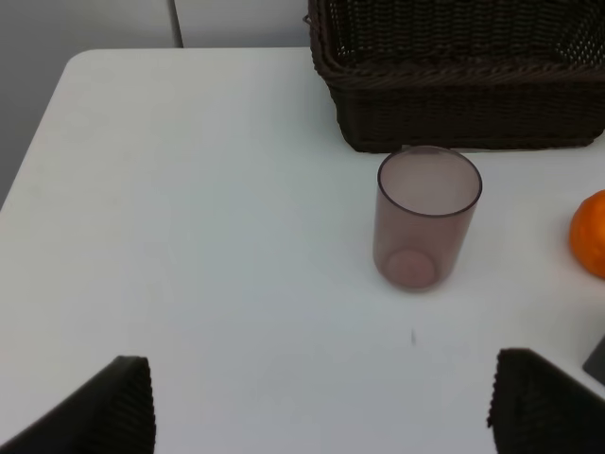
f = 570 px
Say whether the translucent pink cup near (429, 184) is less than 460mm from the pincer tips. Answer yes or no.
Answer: yes
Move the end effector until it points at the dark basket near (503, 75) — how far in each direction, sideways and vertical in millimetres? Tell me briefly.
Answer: That's 151mm right and 11mm up.
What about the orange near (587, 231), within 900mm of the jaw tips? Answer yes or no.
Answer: yes
